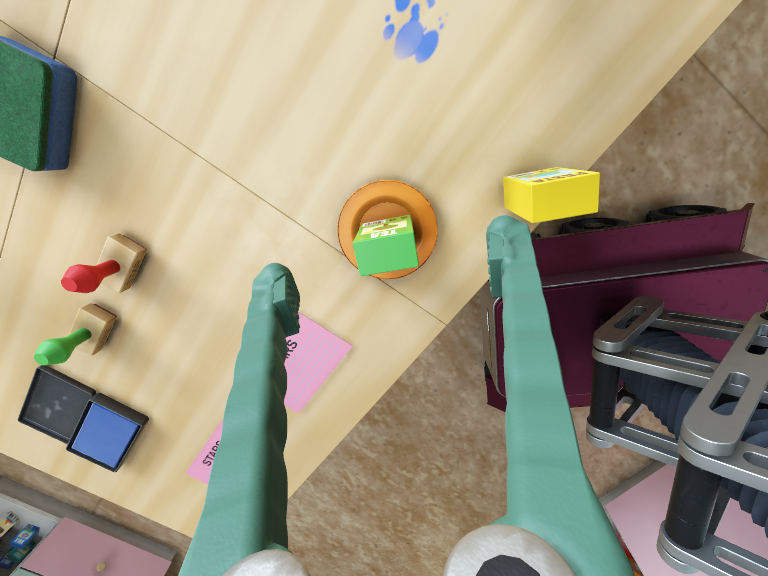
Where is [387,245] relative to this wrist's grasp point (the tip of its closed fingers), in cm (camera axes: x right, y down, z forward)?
(0.1, -2.1, 9.9)

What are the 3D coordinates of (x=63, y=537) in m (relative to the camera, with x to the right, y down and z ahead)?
(-1.342, 1.045, 1.423)

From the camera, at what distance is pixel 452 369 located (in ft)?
3.92

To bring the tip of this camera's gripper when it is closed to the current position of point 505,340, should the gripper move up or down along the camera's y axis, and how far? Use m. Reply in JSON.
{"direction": "down", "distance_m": 0.029}

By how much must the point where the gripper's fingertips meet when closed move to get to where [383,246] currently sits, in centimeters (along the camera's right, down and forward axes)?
(-0.3, -2.0, 10.0)

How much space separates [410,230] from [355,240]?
45 millimetres

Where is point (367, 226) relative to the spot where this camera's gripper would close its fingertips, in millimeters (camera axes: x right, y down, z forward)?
(-18, -45, 148)

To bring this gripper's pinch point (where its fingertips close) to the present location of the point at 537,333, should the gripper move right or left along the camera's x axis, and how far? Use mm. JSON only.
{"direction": "right", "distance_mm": 38}

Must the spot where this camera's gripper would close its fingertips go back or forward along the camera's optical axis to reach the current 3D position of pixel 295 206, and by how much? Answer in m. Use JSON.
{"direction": "forward", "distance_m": 0.170}

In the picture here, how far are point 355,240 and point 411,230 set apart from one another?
4.6 cm

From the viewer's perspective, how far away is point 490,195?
332 mm

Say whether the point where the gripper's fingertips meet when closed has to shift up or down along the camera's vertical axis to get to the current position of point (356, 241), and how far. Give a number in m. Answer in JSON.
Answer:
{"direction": "up", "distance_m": 0.024}

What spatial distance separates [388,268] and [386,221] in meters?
0.07

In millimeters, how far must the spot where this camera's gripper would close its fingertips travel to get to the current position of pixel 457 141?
198

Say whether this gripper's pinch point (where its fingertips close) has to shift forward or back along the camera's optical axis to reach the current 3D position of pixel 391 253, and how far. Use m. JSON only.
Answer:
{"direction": "forward", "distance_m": 0.102}

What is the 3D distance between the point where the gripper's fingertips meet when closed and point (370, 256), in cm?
10.5

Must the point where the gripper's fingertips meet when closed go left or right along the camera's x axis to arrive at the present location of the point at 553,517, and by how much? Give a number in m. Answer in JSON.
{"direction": "right", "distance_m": 0.023}

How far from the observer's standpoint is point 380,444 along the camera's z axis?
134.2 cm

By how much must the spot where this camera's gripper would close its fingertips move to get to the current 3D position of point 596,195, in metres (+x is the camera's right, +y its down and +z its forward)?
(0.158, -0.056, 0.084)

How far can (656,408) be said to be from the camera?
66.4 centimetres
